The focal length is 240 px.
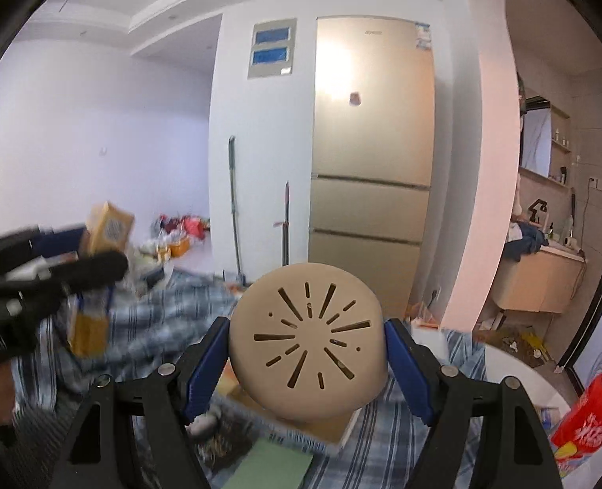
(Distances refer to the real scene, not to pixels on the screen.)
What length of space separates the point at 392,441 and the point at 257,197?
1.64 m

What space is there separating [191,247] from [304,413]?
297.5 centimetres

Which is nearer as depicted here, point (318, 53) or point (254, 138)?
point (318, 53)

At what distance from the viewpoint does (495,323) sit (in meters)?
1.35

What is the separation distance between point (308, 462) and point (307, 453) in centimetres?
1.3

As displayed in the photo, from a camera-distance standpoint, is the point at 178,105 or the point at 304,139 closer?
the point at 304,139

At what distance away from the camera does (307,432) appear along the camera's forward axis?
0.23 meters

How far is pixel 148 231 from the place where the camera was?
261.8cm

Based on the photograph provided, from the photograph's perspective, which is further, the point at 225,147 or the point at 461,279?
the point at 225,147

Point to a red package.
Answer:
(587, 420)

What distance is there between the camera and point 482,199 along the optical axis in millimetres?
893

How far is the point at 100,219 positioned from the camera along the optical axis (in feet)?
0.31

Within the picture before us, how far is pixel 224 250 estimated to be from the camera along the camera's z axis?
6.256 ft

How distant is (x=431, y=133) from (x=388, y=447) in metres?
1.04

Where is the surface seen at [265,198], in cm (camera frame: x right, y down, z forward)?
(-25.2, -32.2, 167.3)

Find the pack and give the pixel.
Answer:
(89, 325)

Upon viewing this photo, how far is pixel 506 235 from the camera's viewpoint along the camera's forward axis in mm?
894

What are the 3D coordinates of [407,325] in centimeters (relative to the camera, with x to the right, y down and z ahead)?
(21.8, 16.5, 44.3)

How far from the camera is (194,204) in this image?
3275 mm
